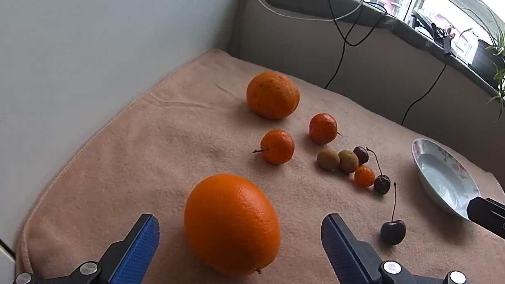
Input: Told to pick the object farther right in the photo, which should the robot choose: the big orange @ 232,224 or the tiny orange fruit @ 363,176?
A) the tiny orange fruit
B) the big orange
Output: A
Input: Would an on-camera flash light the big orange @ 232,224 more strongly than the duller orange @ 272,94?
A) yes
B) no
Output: A
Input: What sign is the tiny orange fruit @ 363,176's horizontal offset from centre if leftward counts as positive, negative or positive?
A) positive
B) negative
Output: B
